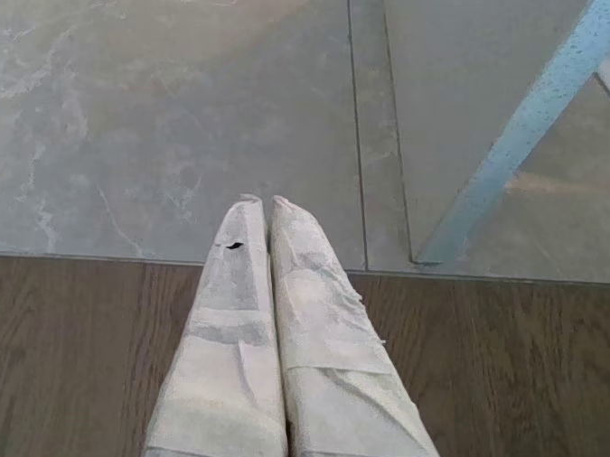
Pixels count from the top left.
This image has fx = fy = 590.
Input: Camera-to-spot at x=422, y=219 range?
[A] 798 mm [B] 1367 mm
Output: A
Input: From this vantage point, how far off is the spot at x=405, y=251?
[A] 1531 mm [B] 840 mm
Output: B
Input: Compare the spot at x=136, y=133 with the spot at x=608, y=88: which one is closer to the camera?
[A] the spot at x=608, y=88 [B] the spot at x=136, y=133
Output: B
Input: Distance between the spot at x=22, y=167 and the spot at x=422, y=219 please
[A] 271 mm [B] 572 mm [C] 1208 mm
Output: B
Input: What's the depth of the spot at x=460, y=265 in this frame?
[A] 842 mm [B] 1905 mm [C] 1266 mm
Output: A
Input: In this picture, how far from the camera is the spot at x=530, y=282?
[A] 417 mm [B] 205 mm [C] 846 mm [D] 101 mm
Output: C
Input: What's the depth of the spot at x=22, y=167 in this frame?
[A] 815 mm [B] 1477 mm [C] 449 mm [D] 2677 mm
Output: A
